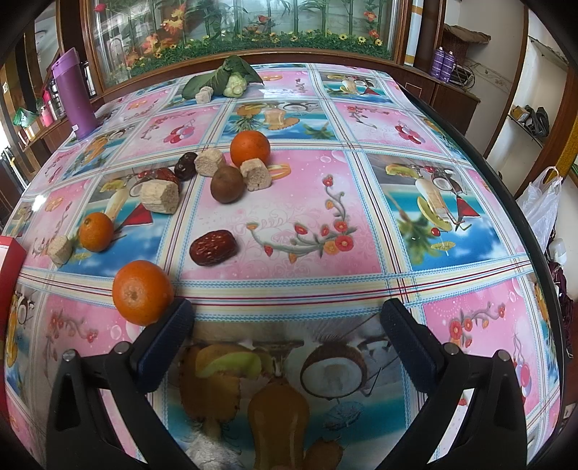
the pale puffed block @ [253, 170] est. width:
2 centimeters
